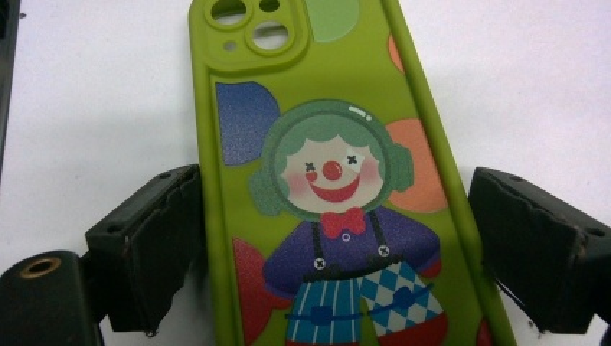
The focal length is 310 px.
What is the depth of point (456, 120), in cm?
11.2
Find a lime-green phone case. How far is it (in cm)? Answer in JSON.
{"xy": [345, 248], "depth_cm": 8.8}
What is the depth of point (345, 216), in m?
0.09
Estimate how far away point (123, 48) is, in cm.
11.9
